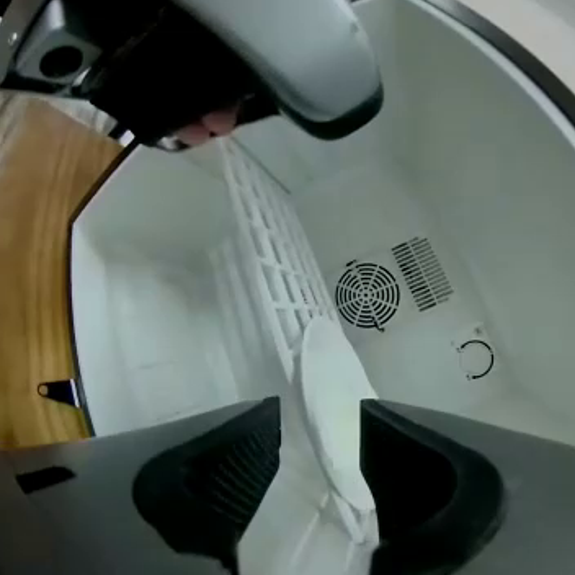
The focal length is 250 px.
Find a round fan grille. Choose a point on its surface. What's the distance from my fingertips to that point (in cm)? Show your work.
Where the fingertips would meet: at (300, 390), depth ≈ 10.7 cm
Round fan grille: at (368, 293), depth ≈ 30.8 cm
Forward = object depth − fingertip depth = 30.8 − 10.7 = 20.1 cm
Right of the fingertips ≈ 7.3 cm
Down from the fingertips ≈ -3.0 cm
Straight-line distance = √(forward² + right² + down²) = √(20.1² + 7.3² + (-3.0)²) = 21.6 cm
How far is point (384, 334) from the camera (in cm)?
29.8
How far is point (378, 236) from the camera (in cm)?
31.6
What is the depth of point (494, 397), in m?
0.24
